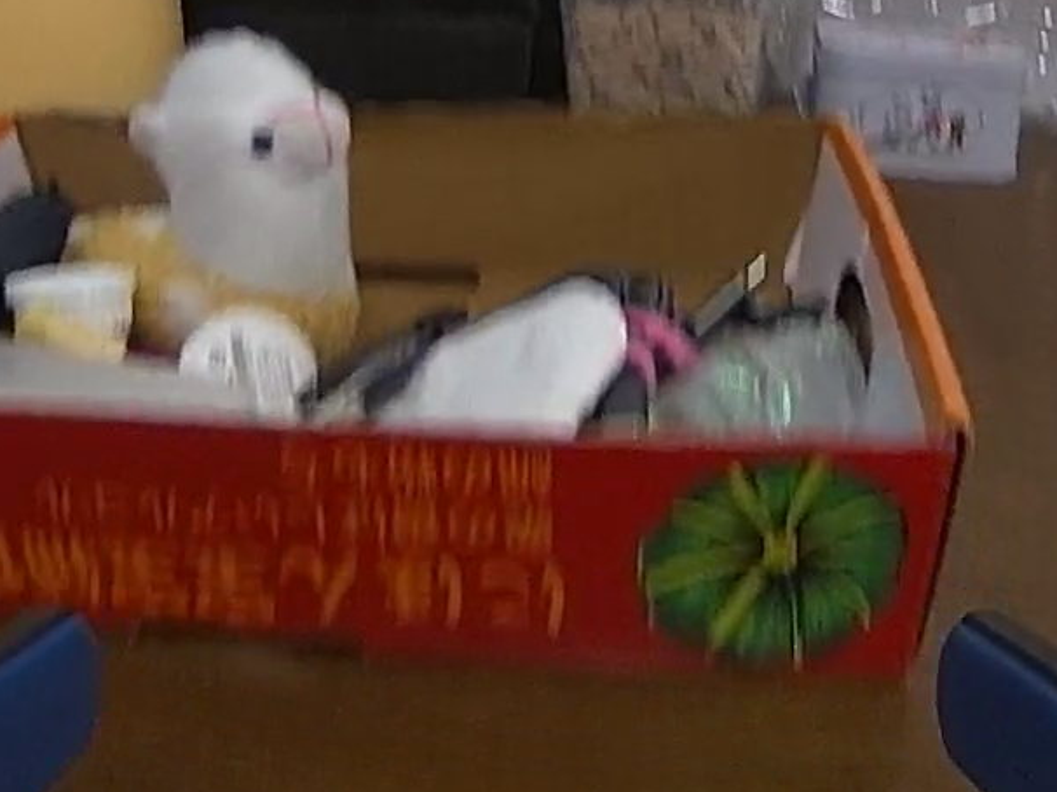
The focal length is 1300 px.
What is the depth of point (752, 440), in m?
0.26
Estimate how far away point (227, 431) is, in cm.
27.2
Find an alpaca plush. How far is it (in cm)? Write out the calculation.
Position in the image: (243, 136)
Edges: (211, 315), (223, 34)
Apparent size = sqrt((223 - 211)^2 + (315 - 34)^2) = 281 px
Real size ≈ 8.3 cm
Depth = focal length * real size / apparent size = 1300 * 8.3 / 281 = 38.4 cm
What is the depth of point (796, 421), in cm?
31.8
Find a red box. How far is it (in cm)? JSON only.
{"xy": [621, 553], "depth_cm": 27.7}
